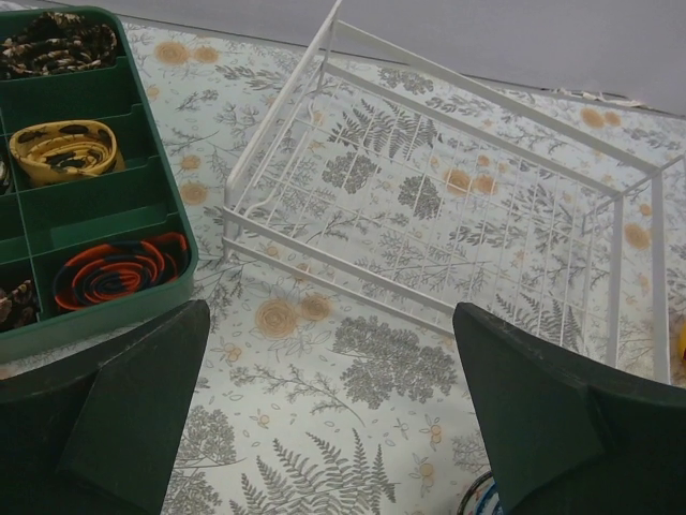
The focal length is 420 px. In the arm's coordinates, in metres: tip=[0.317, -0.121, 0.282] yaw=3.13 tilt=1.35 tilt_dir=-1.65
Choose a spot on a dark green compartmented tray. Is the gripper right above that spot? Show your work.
Dark green compartmented tray: pixel (48, 222)
Going straight down, the gripper lands at: (258, 407)
Error right in the picture ≈ -0.204 m
Error up in the picture ≈ 0.150 m
Picture right, in the arm's axes = (cos(yaw), sin(yaw)) = (cos(3.13), sin(3.13)) = (-1.000, 0.012)
Picture up, in the arm's axes = (-sin(yaw), cos(yaw)) = (-0.012, -1.000)
Move = error right × picture right + error up × picture up = -0.204 × (-1.000, 0.012) + 0.150 × (-0.012, -1.000) = (0.202, -0.152) m
Target = tip + move = (0.317, -0.121) + (0.202, -0.152) = (0.519, -0.273) m
Distance to move = √(0.202² + (-0.152)²) = 0.253 m
Lined up (within 0.02 m)? 0.253 ≥ 0.02, so no
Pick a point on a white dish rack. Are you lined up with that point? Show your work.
White dish rack: pixel (403, 208)
Going straight down, the gripper lands at: (258, 407)
Error right in the picture ≈ 0.149 m
Error up in the picture ≈ 0.226 m
Picture right, in the arm's axes = (cos(yaw), sin(yaw)) = (cos(3.13), sin(3.13)) = (-1.000, 0.012)
Picture up, in the arm's axes = (-sin(yaw), cos(yaw)) = (-0.012, -1.000)
Move = error right × picture right + error up × picture up = 0.149 × (-1.000, 0.012) + 0.226 × (-0.012, -1.000) = (-0.152, -0.224) m
Target = tip + move = (0.317, -0.121) + (-0.152, -0.224) = (0.165, -0.345) m
Distance to move = √((-0.152)² + (-0.224)²) = 0.271 m
Lined up (within 0.02 m)? 0.271 ≥ 0.02, so no
